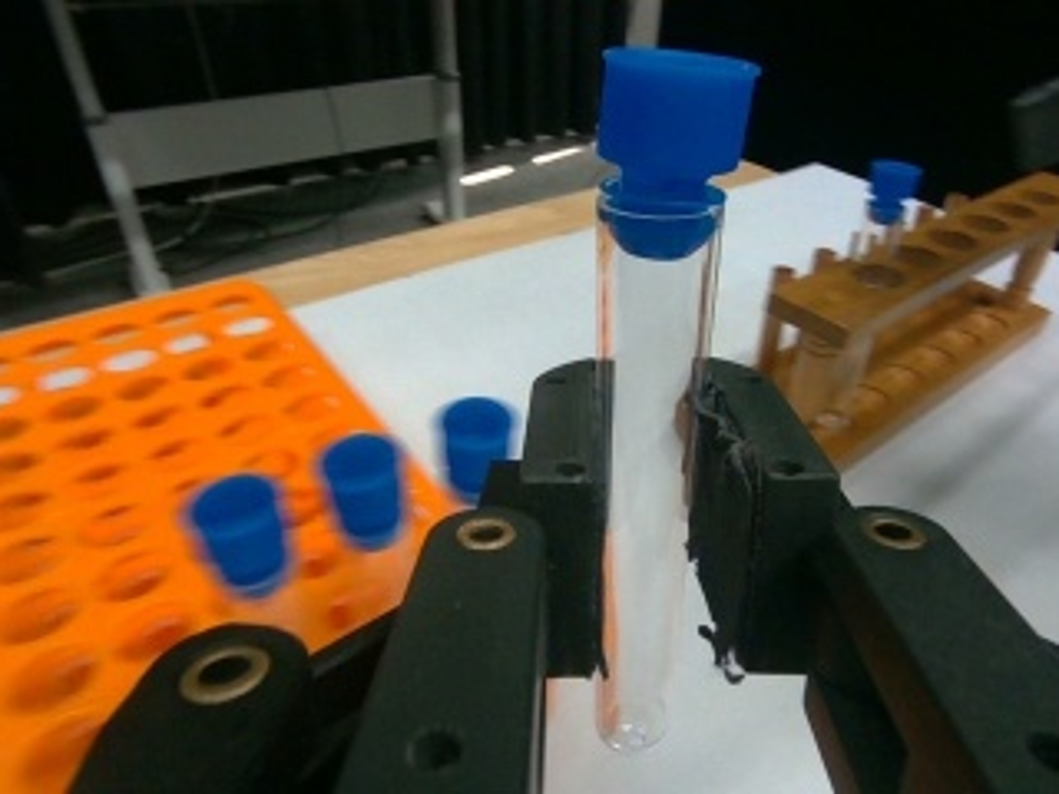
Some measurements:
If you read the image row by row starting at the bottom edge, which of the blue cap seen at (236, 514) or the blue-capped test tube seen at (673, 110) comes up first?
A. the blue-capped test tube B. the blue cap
B
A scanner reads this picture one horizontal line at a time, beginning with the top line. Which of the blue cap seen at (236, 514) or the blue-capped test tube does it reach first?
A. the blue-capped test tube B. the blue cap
A
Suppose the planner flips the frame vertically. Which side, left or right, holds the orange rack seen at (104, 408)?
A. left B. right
A
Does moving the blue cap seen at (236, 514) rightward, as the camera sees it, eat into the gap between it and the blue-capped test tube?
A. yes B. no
A
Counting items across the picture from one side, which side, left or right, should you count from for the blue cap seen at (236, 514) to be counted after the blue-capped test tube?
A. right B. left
A
